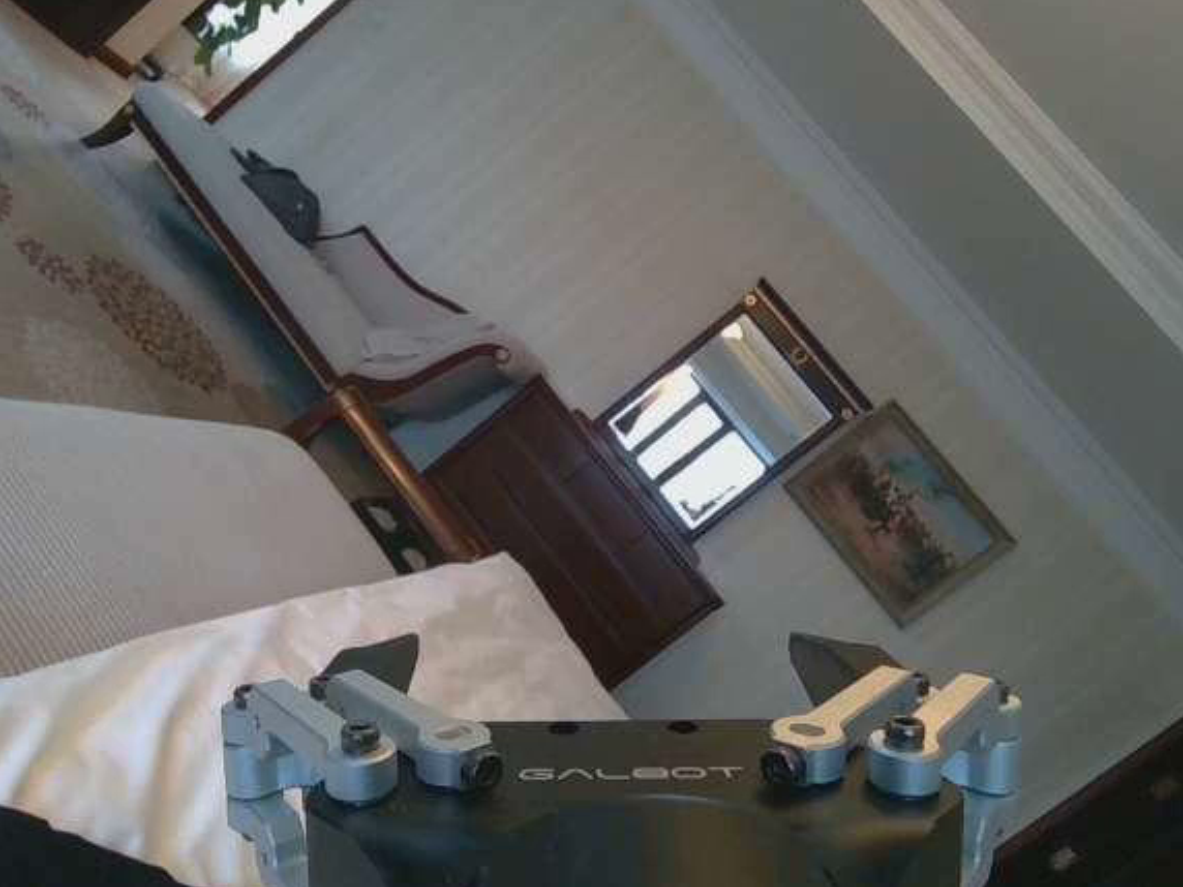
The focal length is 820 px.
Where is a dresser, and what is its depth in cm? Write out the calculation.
Location: (532, 478)
Opposite edges: (485, 422), (672, 641)
Size in pixels = √((672 - 485)² + (641 - 422)²) = 288 px
Actual size ≈ 113.5 cm
Depth = focal length · actual size / size in pixels = 820 · 113.5 / 288 = 323.2 cm
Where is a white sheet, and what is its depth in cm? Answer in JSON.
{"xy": [96, 743], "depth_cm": 52.3}
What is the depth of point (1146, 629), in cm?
340.1
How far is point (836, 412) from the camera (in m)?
3.542
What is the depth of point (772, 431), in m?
3.578
